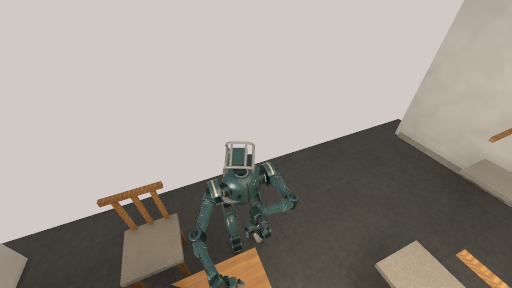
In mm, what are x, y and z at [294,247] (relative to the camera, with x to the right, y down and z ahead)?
(417, 1120, 2187)

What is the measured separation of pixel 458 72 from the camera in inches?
104.82

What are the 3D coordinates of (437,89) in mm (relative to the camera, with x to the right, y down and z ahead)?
(2627, -789, 2926)

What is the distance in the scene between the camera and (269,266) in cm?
204.8

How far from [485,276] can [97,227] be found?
134.63 inches

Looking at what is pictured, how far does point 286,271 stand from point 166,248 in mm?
1167

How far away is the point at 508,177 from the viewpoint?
224.0 centimetres

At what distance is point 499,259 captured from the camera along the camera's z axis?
6.757ft

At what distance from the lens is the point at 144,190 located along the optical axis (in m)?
1.613

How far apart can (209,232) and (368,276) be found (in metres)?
1.693

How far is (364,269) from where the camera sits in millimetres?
2012

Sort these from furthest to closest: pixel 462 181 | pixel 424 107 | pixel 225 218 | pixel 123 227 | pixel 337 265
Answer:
pixel 424 107
pixel 462 181
pixel 123 227
pixel 337 265
pixel 225 218

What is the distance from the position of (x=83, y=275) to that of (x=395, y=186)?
3.797 meters

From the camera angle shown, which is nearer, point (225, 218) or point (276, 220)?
point (225, 218)

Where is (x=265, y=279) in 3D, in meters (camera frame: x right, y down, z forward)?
(0.061, 0.873, 1.303)

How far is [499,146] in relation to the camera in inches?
97.97

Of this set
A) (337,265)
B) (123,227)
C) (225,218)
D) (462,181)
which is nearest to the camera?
(225,218)

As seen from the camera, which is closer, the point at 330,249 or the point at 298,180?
the point at 330,249

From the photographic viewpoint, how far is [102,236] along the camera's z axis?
7.612ft

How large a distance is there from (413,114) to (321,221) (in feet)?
8.091

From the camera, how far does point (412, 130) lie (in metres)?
3.405

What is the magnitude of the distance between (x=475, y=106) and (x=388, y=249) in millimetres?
2180

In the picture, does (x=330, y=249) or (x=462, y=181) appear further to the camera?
(x=462, y=181)
